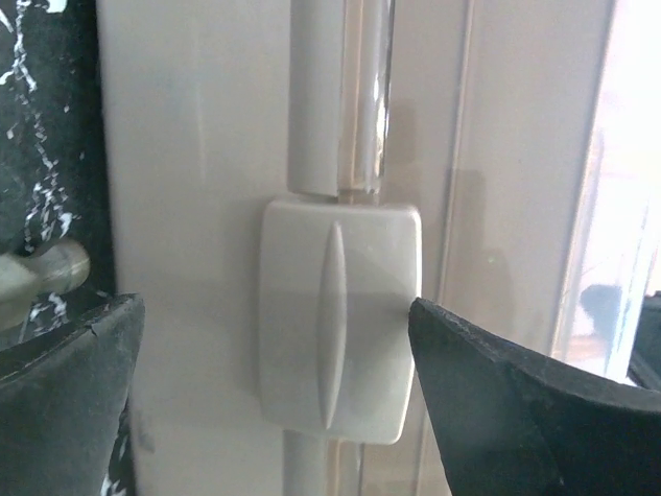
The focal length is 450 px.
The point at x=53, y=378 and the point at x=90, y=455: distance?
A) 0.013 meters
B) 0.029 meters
B
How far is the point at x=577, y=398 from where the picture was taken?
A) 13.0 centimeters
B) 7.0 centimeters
B
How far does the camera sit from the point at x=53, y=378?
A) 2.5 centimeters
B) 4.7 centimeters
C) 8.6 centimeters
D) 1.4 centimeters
C
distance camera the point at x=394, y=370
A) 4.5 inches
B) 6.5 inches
B
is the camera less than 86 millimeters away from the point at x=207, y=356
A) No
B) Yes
A
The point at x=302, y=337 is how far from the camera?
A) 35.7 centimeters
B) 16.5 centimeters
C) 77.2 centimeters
B
